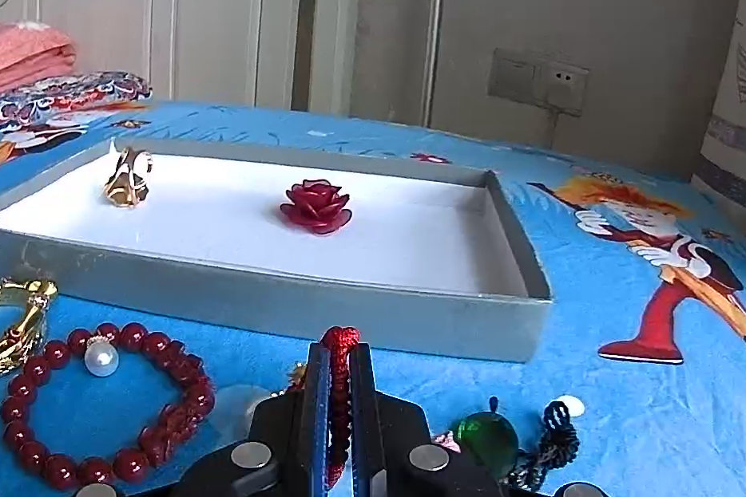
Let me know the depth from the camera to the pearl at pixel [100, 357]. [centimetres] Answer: Estimated at 16.9 centimetres.
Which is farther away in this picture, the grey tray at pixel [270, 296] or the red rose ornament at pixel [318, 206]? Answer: I'd go with the red rose ornament.
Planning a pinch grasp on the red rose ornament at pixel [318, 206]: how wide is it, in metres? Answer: Somewhere near 0.041 metres.
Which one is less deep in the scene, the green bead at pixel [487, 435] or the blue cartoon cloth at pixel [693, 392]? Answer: The nearer one is the green bead.
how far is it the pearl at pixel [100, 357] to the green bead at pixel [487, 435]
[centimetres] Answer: It comes to 14.4 centimetres.
